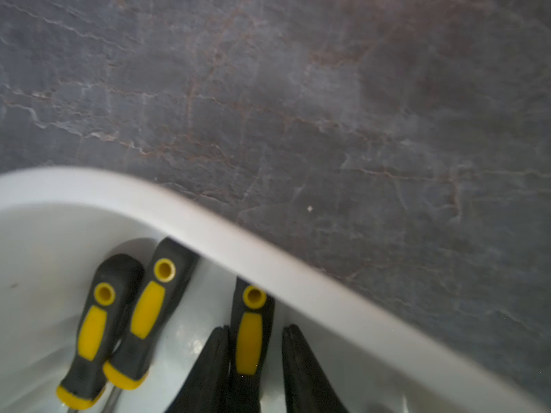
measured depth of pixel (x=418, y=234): 10.0 centimeters
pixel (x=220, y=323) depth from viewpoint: 9.7 centimeters
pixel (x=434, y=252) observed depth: 10.0 centimeters
